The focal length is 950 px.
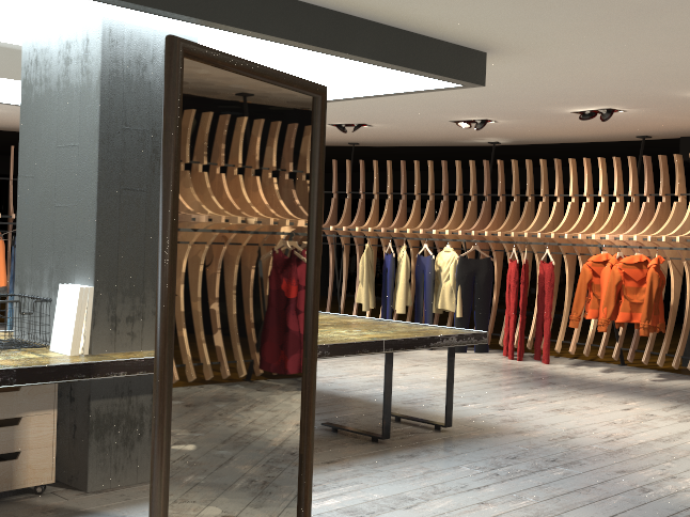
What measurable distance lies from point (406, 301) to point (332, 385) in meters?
3.66

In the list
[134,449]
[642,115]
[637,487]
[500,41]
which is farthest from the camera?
[642,115]

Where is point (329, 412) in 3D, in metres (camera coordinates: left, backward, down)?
(0.13, -7.62, 1.24)

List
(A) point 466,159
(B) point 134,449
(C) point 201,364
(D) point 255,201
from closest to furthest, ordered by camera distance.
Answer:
(C) point 201,364, (D) point 255,201, (B) point 134,449, (A) point 466,159

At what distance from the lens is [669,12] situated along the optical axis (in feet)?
18.0

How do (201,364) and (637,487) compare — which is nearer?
(201,364)

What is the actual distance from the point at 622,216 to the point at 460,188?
2.26m

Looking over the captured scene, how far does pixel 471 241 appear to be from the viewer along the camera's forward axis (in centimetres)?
1213

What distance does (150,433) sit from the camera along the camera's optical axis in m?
5.31

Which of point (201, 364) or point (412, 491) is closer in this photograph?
point (201, 364)

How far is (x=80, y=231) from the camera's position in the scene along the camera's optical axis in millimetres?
5109

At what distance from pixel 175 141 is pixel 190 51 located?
0.76 feet

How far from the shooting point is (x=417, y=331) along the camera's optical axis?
6986 millimetres

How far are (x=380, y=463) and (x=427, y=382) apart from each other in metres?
3.49

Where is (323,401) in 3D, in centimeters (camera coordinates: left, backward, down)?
(19, -815, 123)

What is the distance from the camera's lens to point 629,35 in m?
6.12

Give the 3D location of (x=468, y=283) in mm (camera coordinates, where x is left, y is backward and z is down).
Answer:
(-1560, -12043, 318)

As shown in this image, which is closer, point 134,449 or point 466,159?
point 134,449

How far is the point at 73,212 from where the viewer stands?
5165 millimetres

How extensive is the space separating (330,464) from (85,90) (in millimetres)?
2683

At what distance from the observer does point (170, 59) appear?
2277 mm

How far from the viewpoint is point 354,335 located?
21.3 ft

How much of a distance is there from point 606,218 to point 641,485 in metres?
6.55
